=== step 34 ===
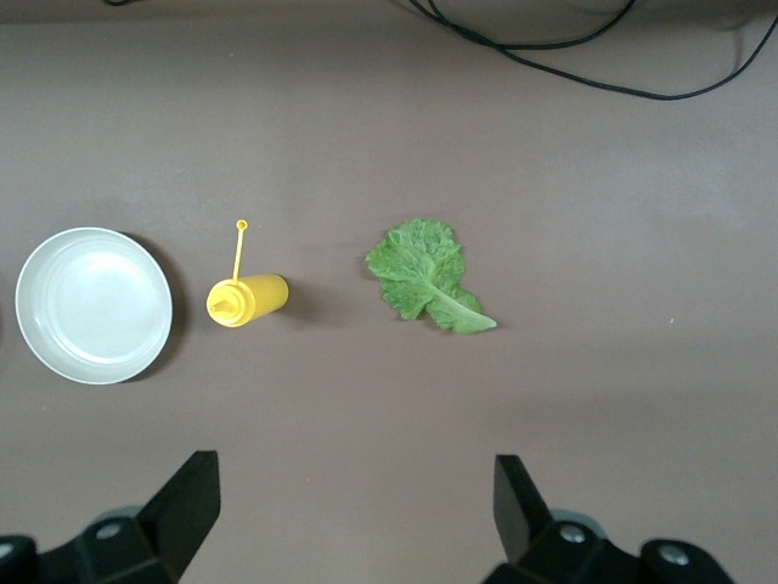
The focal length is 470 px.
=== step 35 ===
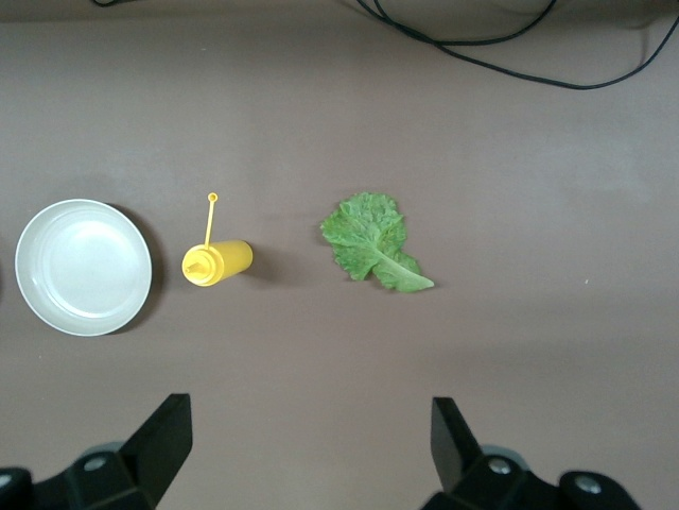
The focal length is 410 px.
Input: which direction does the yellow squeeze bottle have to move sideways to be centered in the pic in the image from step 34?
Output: right
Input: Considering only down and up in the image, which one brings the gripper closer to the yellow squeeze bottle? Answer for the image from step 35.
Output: up
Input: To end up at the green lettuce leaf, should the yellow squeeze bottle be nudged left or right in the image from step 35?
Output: right
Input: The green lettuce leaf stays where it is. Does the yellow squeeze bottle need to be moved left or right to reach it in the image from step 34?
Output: right
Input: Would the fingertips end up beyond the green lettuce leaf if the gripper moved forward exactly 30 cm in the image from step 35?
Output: no
